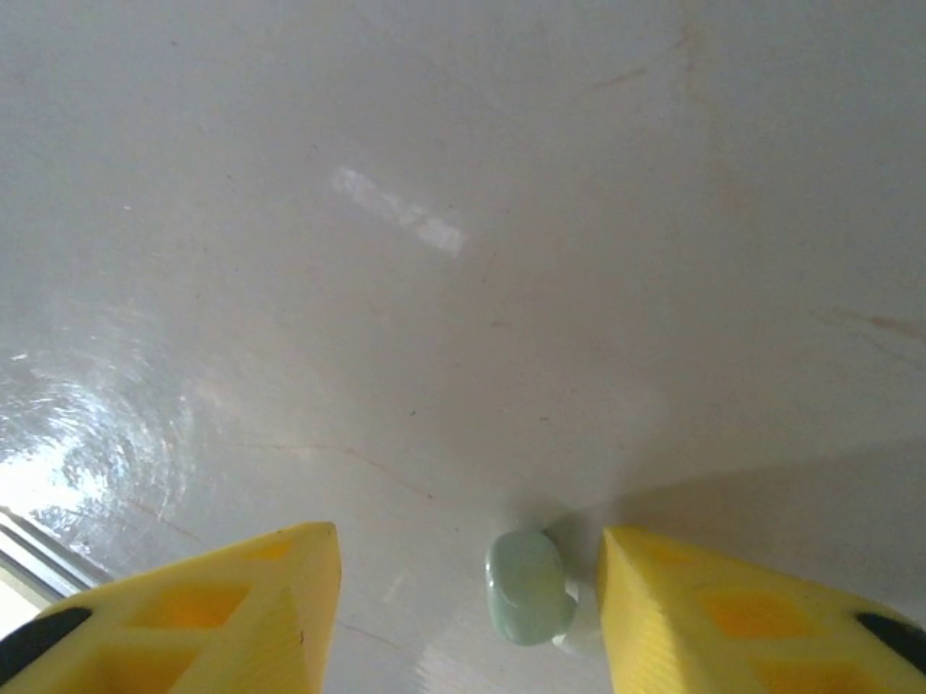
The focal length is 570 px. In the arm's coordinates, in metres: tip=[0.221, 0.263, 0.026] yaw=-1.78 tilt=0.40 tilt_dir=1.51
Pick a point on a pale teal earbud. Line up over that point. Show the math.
Pale teal earbud: pixel (531, 607)
Going straight down, the gripper lands at: (494, 498)
Error right in the picture ≈ 0.011 m
Error up in the picture ≈ -0.012 m
Picture right, in the arm's axes = (cos(yaw), sin(yaw)) = (cos(-1.78), sin(-1.78)) = (-0.208, -0.978)
Picture up, in the arm's axes = (-sin(yaw), cos(yaw)) = (0.978, -0.208)
Move = error right · picture right + error up · picture up = 0.011 · (-0.208, -0.978) + (-0.012) · (0.978, -0.208) = (-0.014, -0.008) m
New position = tip + move = (0.221, 0.263) + (-0.014, -0.008) = (0.207, 0.255) m
Distance to move = √((-0.014)² + (-0.008)²) = 0.016 m
Lined up to begin with (within 0.02 m)? 0.016 < 0.02, so yes
